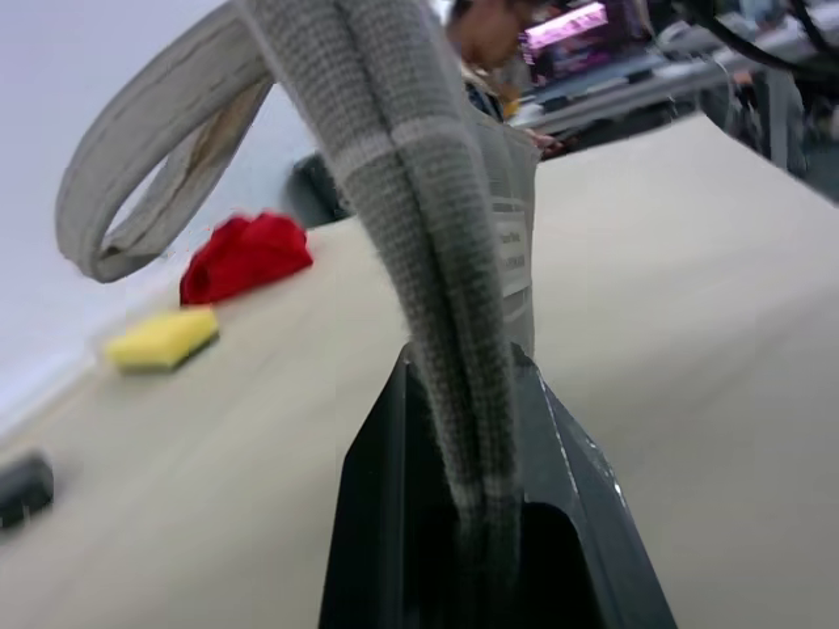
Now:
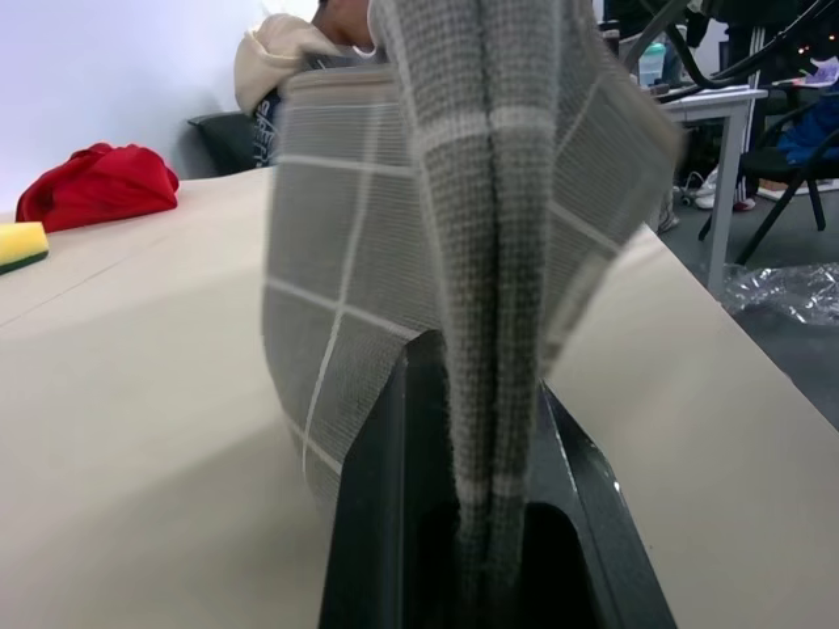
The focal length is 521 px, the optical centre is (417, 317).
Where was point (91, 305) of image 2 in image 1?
[280, 385]
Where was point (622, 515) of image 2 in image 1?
on the gripper
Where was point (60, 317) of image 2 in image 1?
[259, 401]
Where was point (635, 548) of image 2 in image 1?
on the gripper
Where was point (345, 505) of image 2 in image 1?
on the gripper
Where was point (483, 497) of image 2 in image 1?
on the gripper
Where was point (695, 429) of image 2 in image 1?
out of view
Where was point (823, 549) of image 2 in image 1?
out of view
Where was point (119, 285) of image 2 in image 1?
[297, 359]
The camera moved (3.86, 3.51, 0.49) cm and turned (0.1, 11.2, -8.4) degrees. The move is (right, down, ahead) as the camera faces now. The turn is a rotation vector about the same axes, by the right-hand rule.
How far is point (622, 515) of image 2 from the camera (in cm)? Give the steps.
Match in image 1: it moves with the camera, so can't triangulate
Depth: about 6.2 cm
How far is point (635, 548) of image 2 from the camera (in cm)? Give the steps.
Match in image 1: it moves with the camera, so can't triangulate
Depth: about 5.9 cm
